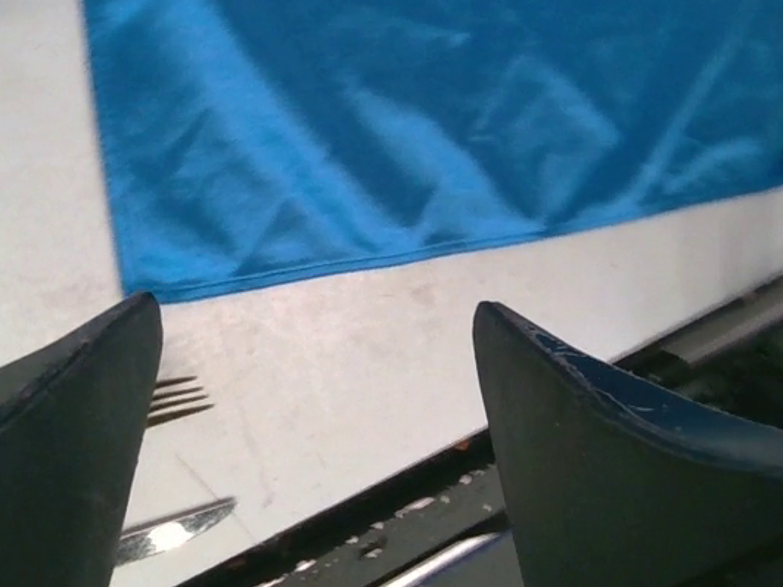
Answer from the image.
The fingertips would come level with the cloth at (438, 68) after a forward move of 18.1 centimeters.
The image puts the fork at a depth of 29.5 centimeters.
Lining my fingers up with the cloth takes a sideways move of 6.1 centimeters right.
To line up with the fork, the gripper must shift left.
